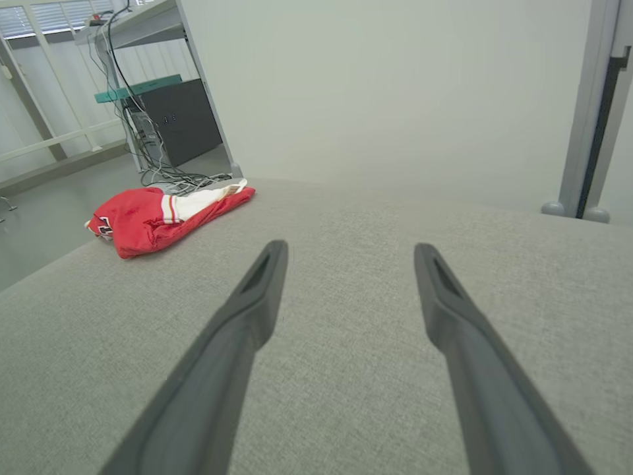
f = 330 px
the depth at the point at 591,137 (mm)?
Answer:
469 millimeters.
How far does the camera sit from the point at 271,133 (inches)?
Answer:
37.6 inches.
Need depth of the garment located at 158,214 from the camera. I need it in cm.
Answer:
43.3 centimeters.
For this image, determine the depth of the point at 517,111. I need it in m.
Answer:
0.514 meters.
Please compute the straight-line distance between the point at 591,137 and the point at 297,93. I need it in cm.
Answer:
63.6 centimeters.
